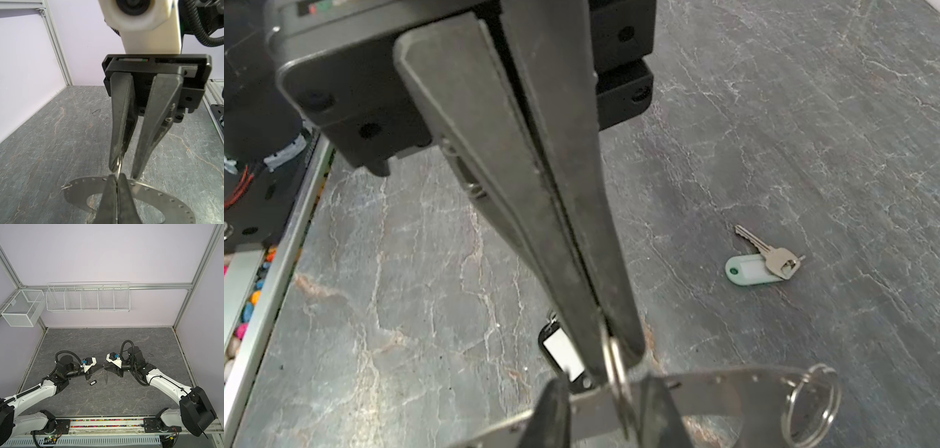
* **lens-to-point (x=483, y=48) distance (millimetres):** 102
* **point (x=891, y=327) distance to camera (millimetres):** 327
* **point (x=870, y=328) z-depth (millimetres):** 327
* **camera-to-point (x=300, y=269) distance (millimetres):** 361
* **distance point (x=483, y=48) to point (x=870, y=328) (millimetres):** 330
